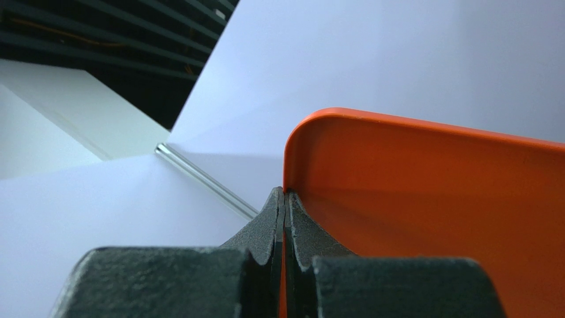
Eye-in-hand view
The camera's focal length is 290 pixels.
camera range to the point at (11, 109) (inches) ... 50
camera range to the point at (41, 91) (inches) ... 56
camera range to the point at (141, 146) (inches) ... 60
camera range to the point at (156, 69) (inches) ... 108
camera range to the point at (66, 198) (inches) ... 22
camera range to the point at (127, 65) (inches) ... 96
